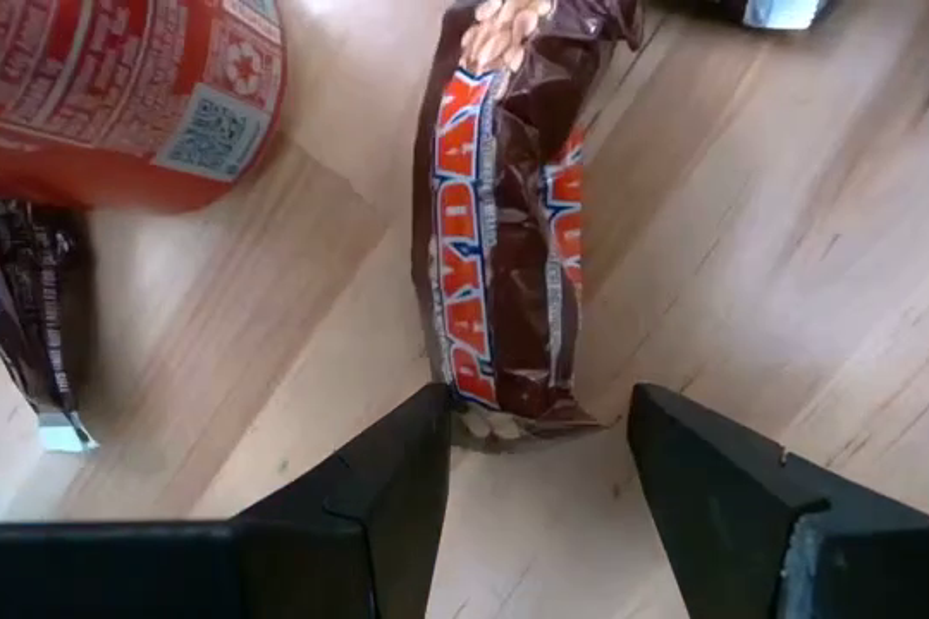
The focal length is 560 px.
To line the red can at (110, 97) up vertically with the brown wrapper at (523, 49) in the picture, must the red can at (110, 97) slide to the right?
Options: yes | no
yes

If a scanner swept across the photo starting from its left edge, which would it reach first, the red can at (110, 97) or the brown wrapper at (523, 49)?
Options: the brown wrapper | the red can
the red can

